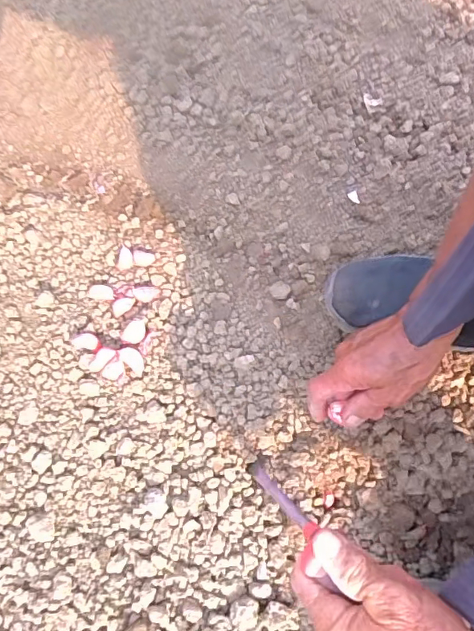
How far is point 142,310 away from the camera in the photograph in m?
0.562

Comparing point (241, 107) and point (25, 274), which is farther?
point (241, 107)

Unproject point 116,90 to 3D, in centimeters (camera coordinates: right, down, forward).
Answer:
(-16.1, -30.2, 65.9)

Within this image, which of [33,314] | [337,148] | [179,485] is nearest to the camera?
[179,485]

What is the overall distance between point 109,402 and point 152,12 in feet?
1.861

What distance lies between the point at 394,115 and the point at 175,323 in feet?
1.303

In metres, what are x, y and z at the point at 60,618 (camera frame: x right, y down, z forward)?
(-0.163, 0.280, 0.454)

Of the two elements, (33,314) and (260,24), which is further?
(260,24)

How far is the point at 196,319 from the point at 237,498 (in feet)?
0.646

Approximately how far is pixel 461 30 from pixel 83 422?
28.15 inches

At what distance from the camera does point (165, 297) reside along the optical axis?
56.6 centimetres

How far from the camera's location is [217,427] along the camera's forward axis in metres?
0.512

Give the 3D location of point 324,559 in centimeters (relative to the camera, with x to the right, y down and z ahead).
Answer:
(5.3, 14.7, 29.6)

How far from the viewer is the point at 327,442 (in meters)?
0.504

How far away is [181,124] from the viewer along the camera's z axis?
64.7 centimetres

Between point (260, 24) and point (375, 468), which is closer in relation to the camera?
point (375, 468)

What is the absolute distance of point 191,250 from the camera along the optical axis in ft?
1.925

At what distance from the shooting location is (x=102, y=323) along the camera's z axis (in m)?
0.562

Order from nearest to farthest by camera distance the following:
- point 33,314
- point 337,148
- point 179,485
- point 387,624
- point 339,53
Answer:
point 387,624 → point 179,485 → point 33,314 → point 337,148 → point 339,53

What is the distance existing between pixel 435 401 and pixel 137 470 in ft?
1.051

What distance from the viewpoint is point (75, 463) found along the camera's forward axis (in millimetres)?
508

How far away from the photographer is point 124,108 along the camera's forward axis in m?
0.654

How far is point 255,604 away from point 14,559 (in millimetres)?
235
